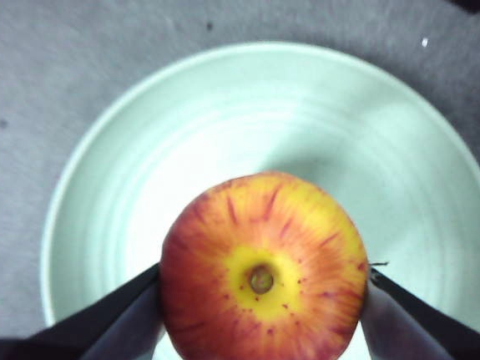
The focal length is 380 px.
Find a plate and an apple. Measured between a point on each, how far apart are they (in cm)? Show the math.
Plate: pixel (313, 113), depth ~ 17.6 cm
Apple: pixel (263, 271), depth ~ 10.7 cm
Difference in the image plane ~ 6.5 cm
Depth difference = 17.6 - 10.7 = 6.9 cm
Total distance = sqrt(difference in the image plane**2 + depth difference**2) = sqrt(6.5**2 + 6.9**2) = 9.5 cm
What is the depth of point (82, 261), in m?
0.17
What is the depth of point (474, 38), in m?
0.18
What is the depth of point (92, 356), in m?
0.08
